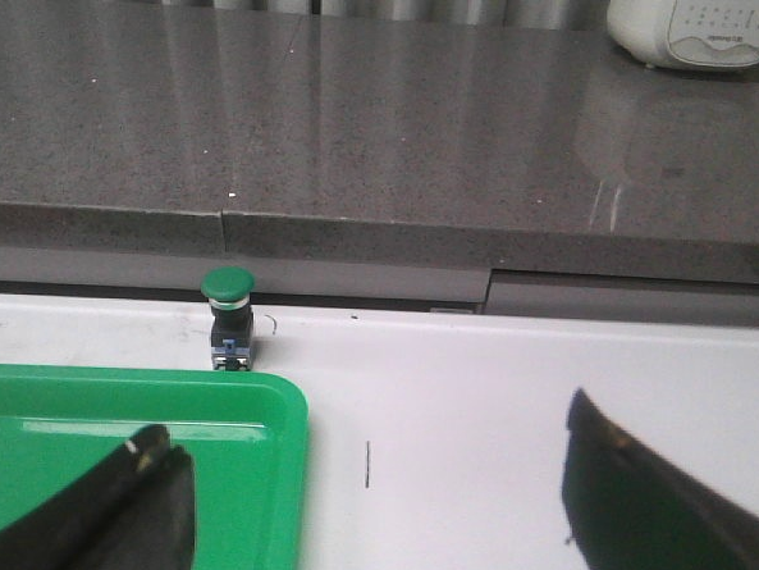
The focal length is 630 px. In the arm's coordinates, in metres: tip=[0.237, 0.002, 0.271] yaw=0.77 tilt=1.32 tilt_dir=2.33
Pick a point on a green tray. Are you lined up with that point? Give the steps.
Green tray: pixel (33, 425)
Where the gripper would land if it went straight down: below the image
Offset right in the image ≈ -0.227 m
Offset up in the image ≈ 0.228 m
Image right, in the arm's axes = (cos(yaw), sin(yaw)) = (cos(0.77), sin(0.77)) = (0.718, 0.696)
Image up, in the arm's axes = (-sin(yaw), cos(yaw)) = (-0.696, 0.718)
Move = offset right · image right + offset up · image up = -0.227 · (0.718, 0.696) + 0.228 · (-0.696, 0.718) = (-0.322, 0.006) m
Target = tip + move = (0.237, 0.002) + (-0.322, 0.006) = (-0.085, 0.008) m
Length of the move = √((-0.322)² + 0.006²) = 0.322 m
Lined up (within 0.02 m)? 0.322 ≥ 0.02, so no
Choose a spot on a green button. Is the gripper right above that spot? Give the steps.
Green button: pixel (229, 285)
Where the gripper would land if it went straight down: below the image
Offset right in the image ≈ -0.098 m
Offset up in the image ≈ 0.300 m
Image right, in the arm's axes = (cos(yaw), sin(yaw)) = (cos(0.77), sin(0.77)) = (0.718, 0.696)
Image up, in the arm's axes = (-sin(yaw), cos(yaw)) = (-0.696, 0.718)
Move = offset right · image right + offset up · image up = -0.098 · (0.718, 0.696) + 0.300 · (-0.696, 0.718) = (-0.279, 0.147) m
Target = tip + move = (0.237, 0.002) + (-0.279, 0.147) = (-0.042, 0.149) m
Length of the move = √((-0.279)² + 0.147²) = 0.315 m
Lined up (within 0.02 m)? 0.315 ≥ 0.02, so no
